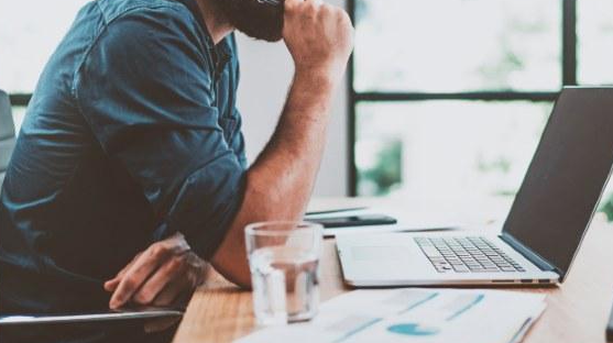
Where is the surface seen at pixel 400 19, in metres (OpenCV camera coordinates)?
(0.38, -0.63, 3.48)

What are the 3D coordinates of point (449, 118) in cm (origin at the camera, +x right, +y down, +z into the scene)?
(59, -22, 347)

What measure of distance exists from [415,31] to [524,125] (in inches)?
23.2

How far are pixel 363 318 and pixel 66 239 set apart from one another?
1.97ft

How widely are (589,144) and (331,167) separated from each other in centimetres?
231

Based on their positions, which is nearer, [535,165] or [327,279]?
[327,279]

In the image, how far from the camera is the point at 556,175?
4.00 feet

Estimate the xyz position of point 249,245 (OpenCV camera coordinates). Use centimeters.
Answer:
(-6, 8, 89)

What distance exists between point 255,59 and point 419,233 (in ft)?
6.60

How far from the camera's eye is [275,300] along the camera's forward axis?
2.75 ft

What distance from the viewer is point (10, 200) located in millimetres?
1314

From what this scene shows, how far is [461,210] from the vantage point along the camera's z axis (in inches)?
73.0

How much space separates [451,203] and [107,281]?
3.44ft

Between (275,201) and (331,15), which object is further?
(331,15)

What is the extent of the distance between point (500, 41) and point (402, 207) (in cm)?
176

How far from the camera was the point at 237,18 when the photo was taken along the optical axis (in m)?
1.54

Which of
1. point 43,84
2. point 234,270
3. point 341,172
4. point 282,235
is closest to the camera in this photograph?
point 282,235

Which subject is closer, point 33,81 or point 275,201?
point 275,201

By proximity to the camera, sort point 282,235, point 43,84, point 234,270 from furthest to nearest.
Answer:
point 43,84 → point 234,270 → point 282,235

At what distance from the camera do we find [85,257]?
124cm

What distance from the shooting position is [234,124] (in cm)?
182

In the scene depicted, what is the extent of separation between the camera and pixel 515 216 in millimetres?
1372

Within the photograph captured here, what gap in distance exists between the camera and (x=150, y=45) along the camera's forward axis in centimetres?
116
